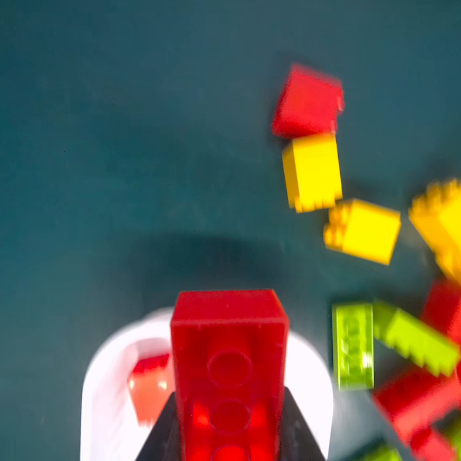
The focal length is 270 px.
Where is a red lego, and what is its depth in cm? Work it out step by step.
Position in the image: (311, 103)
Edge pixels: (280, 97), (337, 116)
Size in pixels = √((337 − 280)² + (116 − 97)²) = 60 px
Actual size ≈ 4.2 cm
Distance = focal length × actual size ÷ size in pixels = 270 × 4.2 ÷ 60 = 18.9 cm
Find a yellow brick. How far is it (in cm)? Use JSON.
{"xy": [361, 231], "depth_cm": 19.9}
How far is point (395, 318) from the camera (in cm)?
20.9
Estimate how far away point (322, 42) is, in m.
0.213
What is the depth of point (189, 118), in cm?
21.5
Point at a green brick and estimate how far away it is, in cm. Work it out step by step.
Position in the image: (353, 317)
Edge pixels: (352, 304), (355, 388)
Size in pixels = √((355 − 352)² + (388 − 304)²) = 84 px
Actual size ≈ 6.9 cm
Distance = focal length × actual size ÷ size in pixels = 270 × 6.9 ÷ 84 = 22.2 cm
